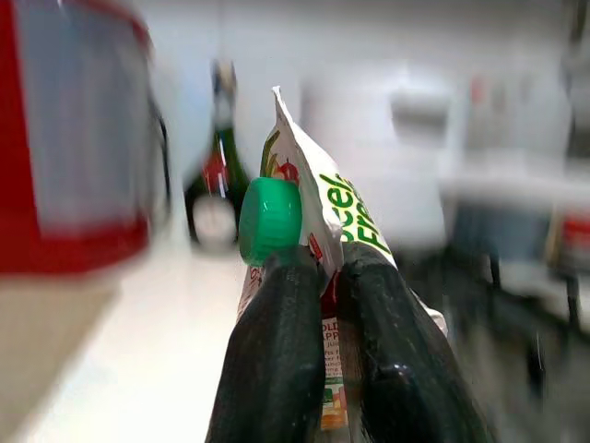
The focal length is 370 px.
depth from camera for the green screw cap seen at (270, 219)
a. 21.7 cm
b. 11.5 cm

b. 11.5 cm

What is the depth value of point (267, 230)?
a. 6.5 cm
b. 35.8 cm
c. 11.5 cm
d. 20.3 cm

c. 11.5 cm

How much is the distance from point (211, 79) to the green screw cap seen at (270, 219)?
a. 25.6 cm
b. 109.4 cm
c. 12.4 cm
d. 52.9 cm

d. 52.9 cm

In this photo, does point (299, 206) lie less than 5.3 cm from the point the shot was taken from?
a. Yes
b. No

b. No

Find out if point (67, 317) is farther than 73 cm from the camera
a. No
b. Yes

a. No

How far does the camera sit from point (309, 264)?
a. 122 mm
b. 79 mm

b. 79 mm

